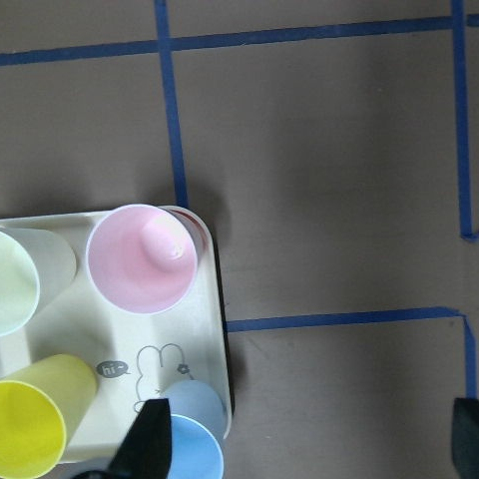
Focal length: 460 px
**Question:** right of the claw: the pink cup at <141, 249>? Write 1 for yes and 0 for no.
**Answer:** 0

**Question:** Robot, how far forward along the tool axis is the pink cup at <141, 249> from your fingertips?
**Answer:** 8.8 in.

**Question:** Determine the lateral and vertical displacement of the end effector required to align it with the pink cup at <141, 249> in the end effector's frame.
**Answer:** Left by 5.0 in, then up by 1.0 in.

